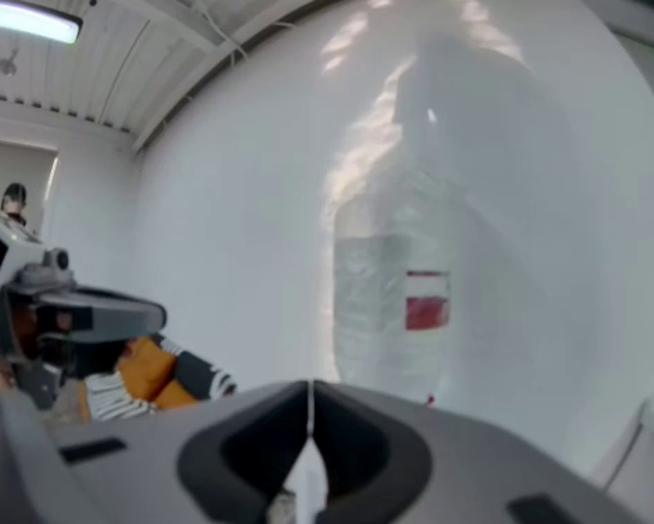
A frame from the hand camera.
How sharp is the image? Somewhat blurry
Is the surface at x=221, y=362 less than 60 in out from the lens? yes
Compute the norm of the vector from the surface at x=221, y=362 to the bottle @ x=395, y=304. 38.5 in
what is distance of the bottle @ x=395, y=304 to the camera 13.0 in
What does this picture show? A wide-angle view past a robot gripper shows a large clear bottle with a red and white label in front of a shiny white surface, with another piece of robotic equipment and some orange and striped cushions or fabric to the left.
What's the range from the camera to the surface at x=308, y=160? 29.0 in
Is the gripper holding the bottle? No, it doesn't appear to be
